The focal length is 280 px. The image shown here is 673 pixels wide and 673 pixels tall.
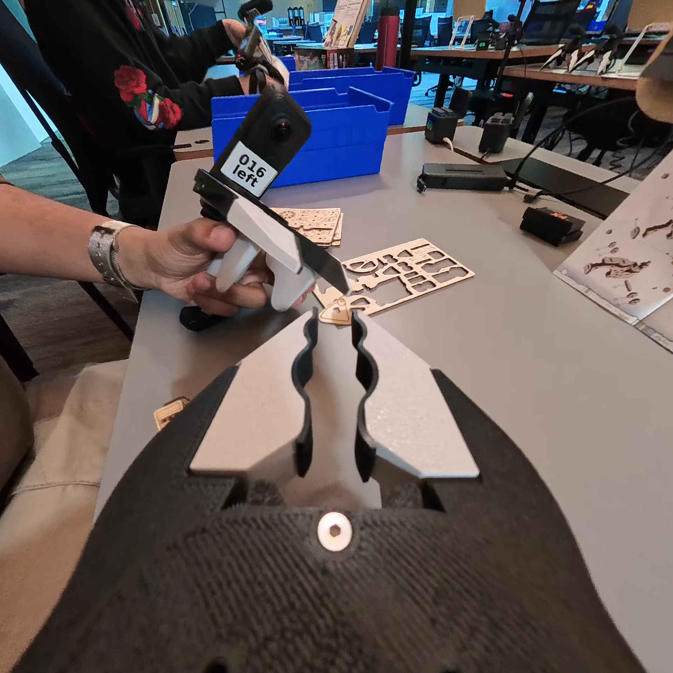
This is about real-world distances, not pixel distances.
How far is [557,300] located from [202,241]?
318mm

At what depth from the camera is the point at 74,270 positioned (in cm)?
26.6

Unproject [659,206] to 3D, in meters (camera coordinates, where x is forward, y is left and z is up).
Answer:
(0.241, -0.276, 0.111)

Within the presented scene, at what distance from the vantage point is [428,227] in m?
0.381

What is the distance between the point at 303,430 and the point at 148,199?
1.155m

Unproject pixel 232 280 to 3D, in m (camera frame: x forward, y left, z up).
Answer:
(0.177, 0.065, 0.035)

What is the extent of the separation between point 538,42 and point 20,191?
345.1 centimetres

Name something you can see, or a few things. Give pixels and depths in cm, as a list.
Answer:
- punched-out wooden sheet (408, 271): 31.5 cm
- grey table (473, 364): 22.6 cm

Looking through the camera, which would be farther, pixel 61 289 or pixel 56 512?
pixel 61 289

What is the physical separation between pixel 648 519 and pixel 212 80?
1.109 meters

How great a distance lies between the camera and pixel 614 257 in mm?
263

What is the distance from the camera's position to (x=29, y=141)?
3.354m

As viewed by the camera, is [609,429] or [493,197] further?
[493,197]

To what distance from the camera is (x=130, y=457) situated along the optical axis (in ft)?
0.598

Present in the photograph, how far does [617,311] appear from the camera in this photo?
0.838 feet

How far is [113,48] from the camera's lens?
24.66 inches

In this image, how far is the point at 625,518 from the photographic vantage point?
0.153 m
